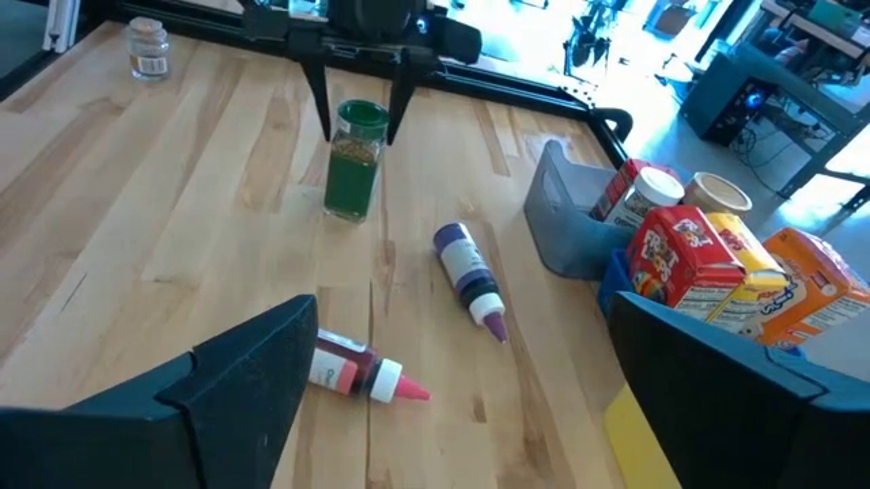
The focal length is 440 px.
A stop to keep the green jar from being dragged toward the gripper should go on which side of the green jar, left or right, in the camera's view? Right
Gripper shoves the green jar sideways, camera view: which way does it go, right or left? Left
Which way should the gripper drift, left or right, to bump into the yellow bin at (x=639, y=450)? Right
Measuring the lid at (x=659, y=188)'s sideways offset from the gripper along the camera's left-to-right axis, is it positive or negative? Positive
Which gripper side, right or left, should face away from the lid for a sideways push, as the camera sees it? Left
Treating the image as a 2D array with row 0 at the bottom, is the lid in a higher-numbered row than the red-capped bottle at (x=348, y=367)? Yes
